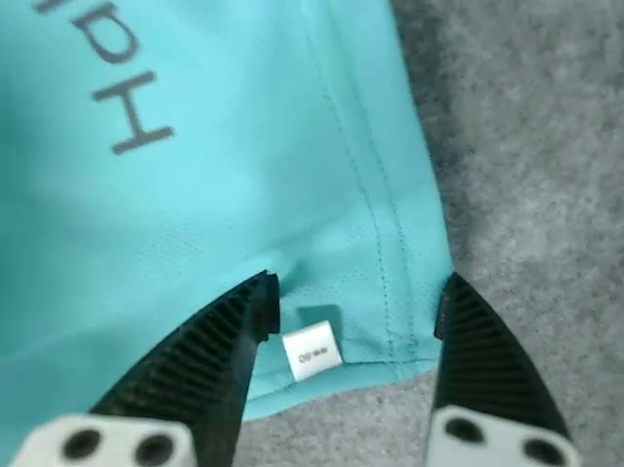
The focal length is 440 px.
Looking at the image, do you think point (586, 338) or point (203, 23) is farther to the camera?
point (586, 338)

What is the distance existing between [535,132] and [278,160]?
0.07 m

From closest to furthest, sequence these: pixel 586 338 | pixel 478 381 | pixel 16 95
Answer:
1. pixel 478 381
2. pixel 16 95
3. pixel 586 338

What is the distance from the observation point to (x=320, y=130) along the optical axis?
0.379 feet

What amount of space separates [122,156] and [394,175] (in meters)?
0.07

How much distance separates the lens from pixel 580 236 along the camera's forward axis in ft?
0.44

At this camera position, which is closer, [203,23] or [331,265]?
[203,23]

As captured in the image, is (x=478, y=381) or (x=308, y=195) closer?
(x=478, y=381)

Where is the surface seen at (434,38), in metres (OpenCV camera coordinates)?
(0.031, -0.050, 0.114)

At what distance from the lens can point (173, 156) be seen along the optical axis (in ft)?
0.40

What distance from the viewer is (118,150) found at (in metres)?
0.12

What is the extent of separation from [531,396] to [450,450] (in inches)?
0.88

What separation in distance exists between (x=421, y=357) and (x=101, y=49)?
12.1cm

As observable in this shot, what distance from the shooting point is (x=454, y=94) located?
0.390 feet

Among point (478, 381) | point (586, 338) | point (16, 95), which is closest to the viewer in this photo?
point (478, 381)

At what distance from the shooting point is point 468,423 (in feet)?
0.25

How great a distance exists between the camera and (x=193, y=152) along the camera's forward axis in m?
0.12

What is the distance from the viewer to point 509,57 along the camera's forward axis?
0.12 metres

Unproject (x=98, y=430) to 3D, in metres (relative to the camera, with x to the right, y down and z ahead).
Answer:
(-0.035, 0.033, 0.074)

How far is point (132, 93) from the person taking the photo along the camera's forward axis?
11.3cm

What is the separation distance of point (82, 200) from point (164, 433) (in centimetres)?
7.9

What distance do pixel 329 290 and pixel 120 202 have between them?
6.5 cm

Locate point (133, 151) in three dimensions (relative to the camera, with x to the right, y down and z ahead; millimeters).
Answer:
(-48, -22, 120)
